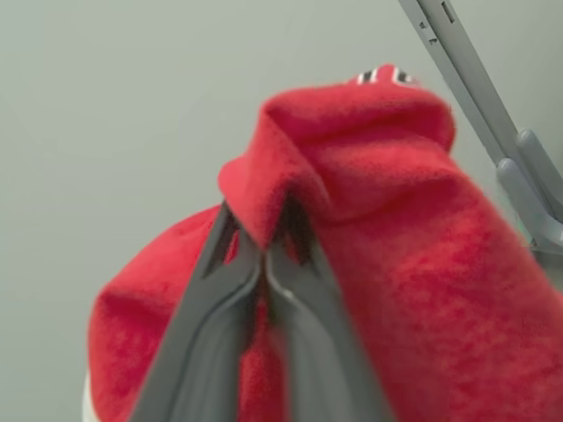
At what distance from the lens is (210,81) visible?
0.516 meters

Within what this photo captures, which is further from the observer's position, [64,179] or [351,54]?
[351,54]

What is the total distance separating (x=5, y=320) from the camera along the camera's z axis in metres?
0.430

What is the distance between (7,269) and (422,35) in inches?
22.01

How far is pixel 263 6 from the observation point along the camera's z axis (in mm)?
542

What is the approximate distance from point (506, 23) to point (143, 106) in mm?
555

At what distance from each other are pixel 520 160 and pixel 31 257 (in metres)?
0.685

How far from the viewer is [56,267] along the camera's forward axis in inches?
17.70

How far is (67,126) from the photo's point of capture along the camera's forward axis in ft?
1.434

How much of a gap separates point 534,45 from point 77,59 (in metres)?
0.667

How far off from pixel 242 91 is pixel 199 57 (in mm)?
60

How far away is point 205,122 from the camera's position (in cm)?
51.9

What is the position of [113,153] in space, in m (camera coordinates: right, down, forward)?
(-0.153, -0.052, 0.466)

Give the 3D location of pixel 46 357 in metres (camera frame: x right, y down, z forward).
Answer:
(-0.207, 0.130, 0.455)

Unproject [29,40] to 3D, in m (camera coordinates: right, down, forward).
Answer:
(-0.208, -0.140, 0.408)

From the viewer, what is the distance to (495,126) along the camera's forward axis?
773 millimetres

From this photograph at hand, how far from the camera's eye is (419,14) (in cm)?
67.2

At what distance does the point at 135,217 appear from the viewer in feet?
1.599

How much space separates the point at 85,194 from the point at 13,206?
6.1 cm
